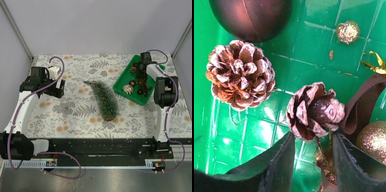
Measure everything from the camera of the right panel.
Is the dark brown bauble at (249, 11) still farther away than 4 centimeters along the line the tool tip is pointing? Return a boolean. False
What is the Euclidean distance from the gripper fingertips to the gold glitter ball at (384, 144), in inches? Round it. 2
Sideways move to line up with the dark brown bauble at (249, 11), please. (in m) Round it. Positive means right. -0.03
